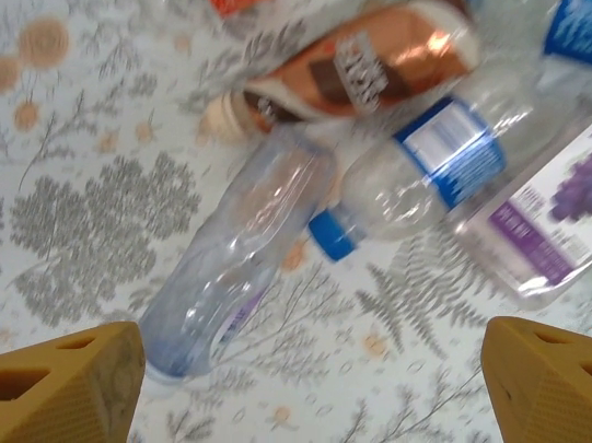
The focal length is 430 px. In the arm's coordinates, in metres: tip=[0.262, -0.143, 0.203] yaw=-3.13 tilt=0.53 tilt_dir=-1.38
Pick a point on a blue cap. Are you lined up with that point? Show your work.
Blue cap: pixel (326, 230)
Where the gripper would land: (342, 261)
Offset right in the image ≈ -0.009 m
Offset up in the image ≈ 0.018 m
Image right, in the arm's axes = (cos(yaw), sin(yaw)) = (cos(-3.13), sin(-3.13)) = (-1.000, -0.012)
Image up, in the arm's axes = (-sin(yaw), cos(yaw)) = (0.012, -1.000)
Move = offset right × image right + offset up × image up = -0.009 × (-1.000, -0.012) + 0.018 × (0.012, -1.000) = (0.009, -0.018) m
Goal = tip + move = (0.262, -0.143) + (0.009, -0.018) = (0.271, -0.161) m
Length of the move = √(0.009² + (-0.018)²) = 0.02012 m
Lined up (within 0.02 m)? 0.02012 ≥ 0.02, so no
